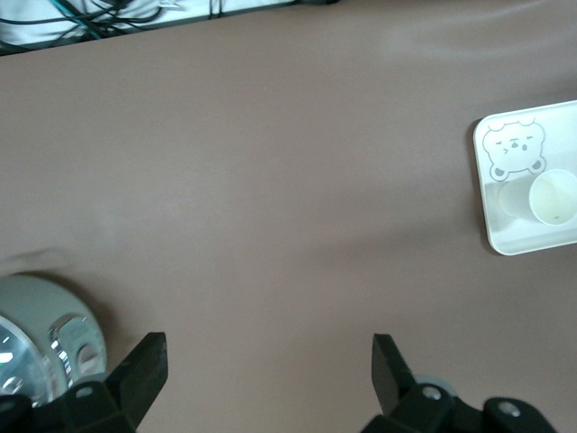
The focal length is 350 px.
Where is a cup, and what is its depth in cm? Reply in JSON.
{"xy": [553, 197], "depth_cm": 48.3}
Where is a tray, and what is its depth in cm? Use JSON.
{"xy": [505, 230], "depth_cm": 54.9}
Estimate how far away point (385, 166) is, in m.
0.539
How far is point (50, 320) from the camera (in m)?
0.432
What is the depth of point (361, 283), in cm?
54.5
